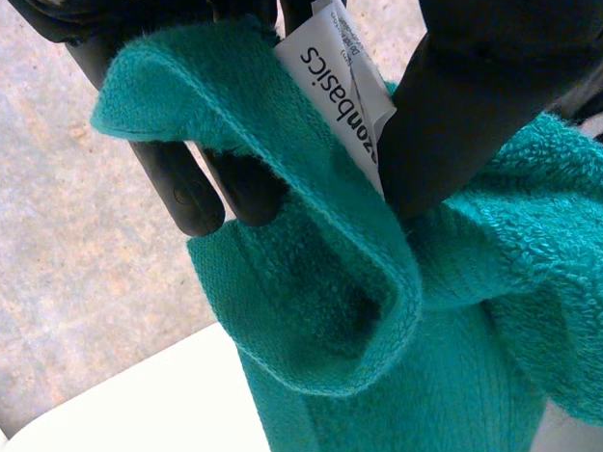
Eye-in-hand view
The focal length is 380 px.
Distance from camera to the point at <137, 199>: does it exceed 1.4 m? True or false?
false

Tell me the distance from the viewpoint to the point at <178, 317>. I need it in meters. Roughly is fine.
0.71

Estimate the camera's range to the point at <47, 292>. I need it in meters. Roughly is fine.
0.63

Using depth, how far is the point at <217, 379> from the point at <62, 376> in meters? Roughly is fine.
0.31

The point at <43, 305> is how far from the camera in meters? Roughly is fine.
0.63

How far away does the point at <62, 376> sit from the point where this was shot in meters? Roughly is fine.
0.65

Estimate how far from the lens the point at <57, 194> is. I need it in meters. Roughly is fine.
0.62

